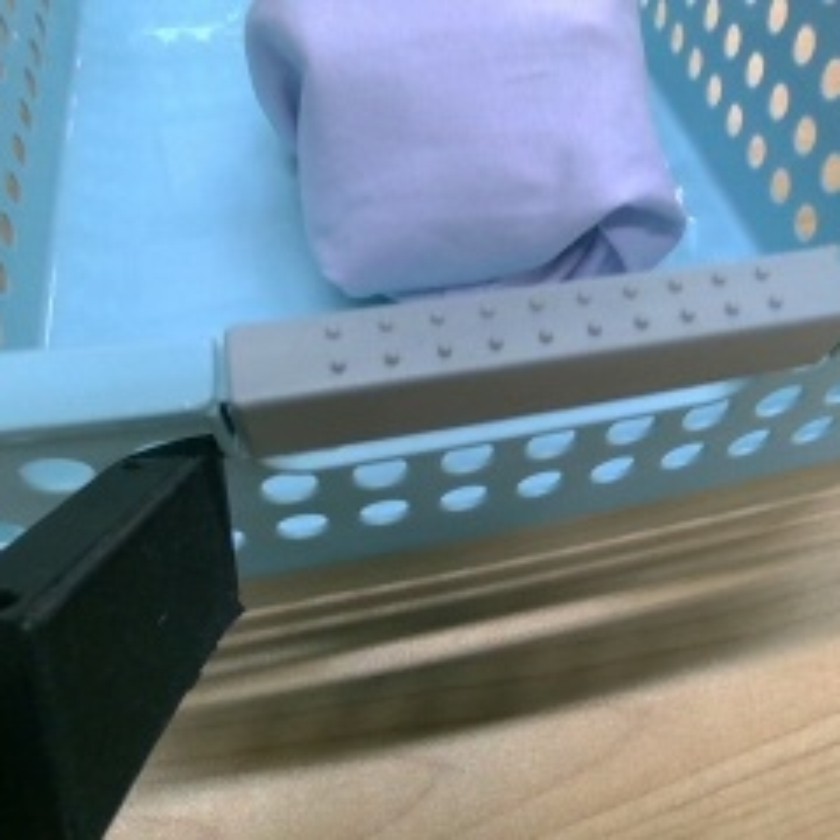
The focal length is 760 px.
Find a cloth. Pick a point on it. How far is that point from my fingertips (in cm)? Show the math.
Where the fingertips would meet: at (559, 463), depth ≈ 11.2 cm
Cloth: at (456, 110), depth ≈ 15.3 cm
Forward = object depth − fingertip depth = 15.3 − 11.2 = 4.1 cm
Right of the fingertips ≈ -1.7 cm
Down from the fingertips ≈ -6.9 cm
Distance = √(forward² + right² + down²) = √(4.1² + (-1.7)² + (-6.9)²) = 8.2 cm
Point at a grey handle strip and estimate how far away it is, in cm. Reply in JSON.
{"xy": [383, 372], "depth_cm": 8.4}
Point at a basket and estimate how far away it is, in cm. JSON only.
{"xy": [40, 295], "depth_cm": 18.8}
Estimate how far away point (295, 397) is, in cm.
8.3
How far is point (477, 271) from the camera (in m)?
0.17
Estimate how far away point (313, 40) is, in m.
0.16
